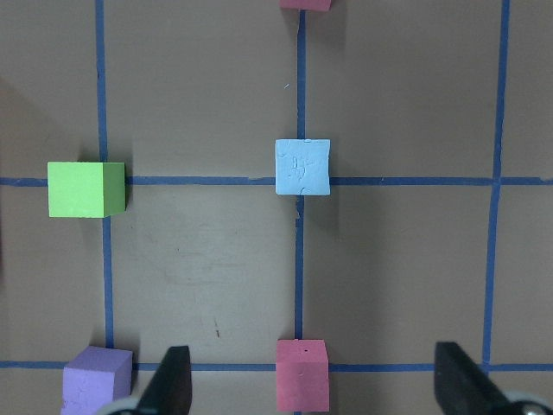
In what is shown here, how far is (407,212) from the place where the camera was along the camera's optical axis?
492 millimetres

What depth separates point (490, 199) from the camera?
490 millimetres

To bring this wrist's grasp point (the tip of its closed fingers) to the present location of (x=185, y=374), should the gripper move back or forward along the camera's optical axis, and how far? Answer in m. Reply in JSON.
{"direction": "back", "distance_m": 0.022}

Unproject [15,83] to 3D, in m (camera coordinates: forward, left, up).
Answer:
(0.482, 0.317, 0.152)

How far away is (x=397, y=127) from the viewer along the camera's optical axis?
484 millimetres

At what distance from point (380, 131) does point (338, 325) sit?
245 millimetres

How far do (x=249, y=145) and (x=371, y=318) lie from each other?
0.864 ft

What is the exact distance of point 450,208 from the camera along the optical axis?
491mm

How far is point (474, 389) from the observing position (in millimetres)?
114

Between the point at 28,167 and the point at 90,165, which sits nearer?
the point at 90,165

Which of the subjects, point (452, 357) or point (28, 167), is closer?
point (452, 357)

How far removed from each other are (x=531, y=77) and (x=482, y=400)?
1.610 feet

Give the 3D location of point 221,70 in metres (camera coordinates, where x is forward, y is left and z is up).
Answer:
(0.480, 0.068, 0.166)

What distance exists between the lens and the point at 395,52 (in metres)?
0.477

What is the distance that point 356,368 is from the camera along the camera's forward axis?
508 millimetres

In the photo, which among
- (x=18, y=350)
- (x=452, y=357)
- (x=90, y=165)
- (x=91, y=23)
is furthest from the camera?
(x=18, y=350)

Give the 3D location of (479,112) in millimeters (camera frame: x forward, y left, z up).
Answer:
(482, -241, 116)

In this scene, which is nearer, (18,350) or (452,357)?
(452,357)

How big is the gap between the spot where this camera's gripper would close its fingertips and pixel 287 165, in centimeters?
28.8

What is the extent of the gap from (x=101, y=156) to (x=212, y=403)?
34.0 centimetres

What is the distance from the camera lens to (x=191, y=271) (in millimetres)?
500

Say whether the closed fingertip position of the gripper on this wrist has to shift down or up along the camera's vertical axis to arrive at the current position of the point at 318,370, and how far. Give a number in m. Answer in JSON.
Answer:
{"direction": "down", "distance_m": 0.122}

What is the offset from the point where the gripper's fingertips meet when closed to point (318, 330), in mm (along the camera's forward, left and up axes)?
(344, -37, -95)

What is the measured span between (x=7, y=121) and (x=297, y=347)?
17.58 inches

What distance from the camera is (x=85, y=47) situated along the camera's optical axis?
47.8cm

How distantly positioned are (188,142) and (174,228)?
108 mm

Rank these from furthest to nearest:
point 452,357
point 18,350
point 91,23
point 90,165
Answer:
point 18,350, point 91,23, point 90,165, point 452,357
